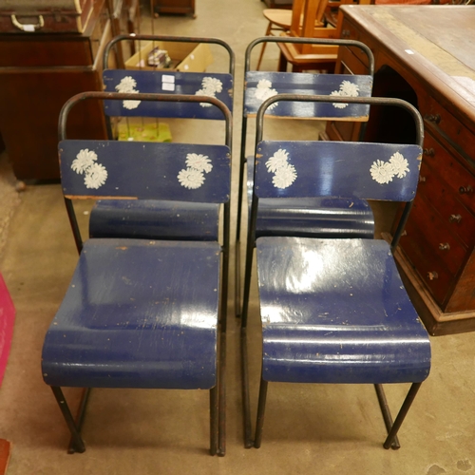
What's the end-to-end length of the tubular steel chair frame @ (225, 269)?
3.0ft
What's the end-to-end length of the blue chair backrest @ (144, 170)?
1.3ft
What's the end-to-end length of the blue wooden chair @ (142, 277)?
2.8ft
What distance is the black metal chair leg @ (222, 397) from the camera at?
5.9ft
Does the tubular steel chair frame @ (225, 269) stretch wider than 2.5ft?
no
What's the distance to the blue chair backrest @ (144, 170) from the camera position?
5.3ft
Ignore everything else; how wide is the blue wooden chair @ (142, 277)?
1.2ft
